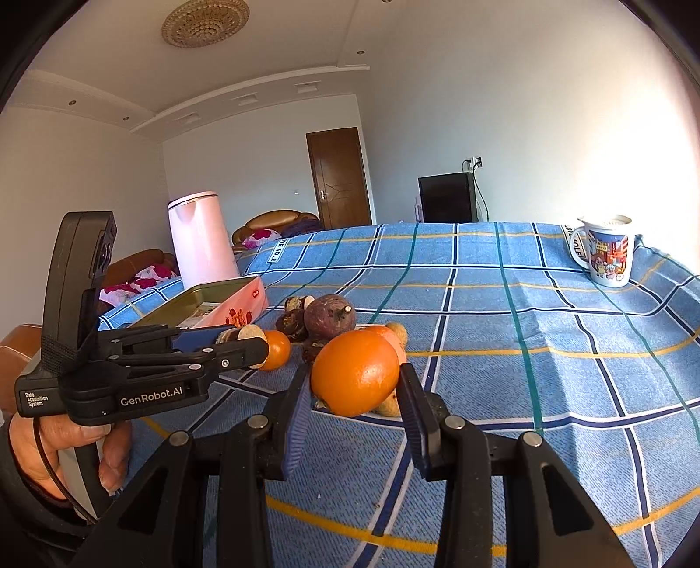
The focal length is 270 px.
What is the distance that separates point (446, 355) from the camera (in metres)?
0.211

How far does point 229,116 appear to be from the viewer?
11.080 feet

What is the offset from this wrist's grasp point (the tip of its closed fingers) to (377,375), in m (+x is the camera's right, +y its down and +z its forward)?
(0.008, -0.008, -0.029)

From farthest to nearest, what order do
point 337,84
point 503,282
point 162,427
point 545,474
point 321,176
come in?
point 321,176
point 337,84
point 503,282
point 162,427
point 545,474

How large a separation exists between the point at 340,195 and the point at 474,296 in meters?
4.429

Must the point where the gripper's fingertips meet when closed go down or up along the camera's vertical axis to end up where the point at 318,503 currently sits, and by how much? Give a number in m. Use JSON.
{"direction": "down", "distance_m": 0.069}

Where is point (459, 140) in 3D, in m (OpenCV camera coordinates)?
(0.772, -1.176, 1.598)

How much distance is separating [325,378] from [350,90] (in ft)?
16.015

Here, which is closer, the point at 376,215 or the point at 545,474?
the point at 545,474

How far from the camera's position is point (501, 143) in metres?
1.196

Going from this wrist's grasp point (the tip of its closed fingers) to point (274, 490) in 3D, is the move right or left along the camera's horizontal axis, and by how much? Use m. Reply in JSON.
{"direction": "left", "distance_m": 0.046}

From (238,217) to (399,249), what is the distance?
4275 millimetres

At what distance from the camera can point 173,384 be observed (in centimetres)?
10.2

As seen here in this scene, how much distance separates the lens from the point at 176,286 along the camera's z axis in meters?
0.550

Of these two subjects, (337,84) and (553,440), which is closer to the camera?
(553,440)

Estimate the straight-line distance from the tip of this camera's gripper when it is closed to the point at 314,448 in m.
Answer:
0.063

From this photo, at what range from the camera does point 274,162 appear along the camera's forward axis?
3.861 meters

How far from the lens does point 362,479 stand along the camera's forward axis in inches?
4.83

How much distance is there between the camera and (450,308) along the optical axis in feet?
0.949

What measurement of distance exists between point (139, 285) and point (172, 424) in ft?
8.937

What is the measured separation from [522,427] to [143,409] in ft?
0.663

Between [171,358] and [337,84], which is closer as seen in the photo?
[171,358]

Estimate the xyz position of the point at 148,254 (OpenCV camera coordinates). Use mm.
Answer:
(-2654, -602, 2705)

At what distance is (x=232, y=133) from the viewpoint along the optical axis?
3.509m

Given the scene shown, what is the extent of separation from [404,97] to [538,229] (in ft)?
8.722

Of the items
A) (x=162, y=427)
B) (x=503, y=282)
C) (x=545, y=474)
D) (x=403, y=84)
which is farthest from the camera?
(x=403, y=84)

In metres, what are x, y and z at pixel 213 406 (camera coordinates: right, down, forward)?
(-0.116, 0.088, 0.189)
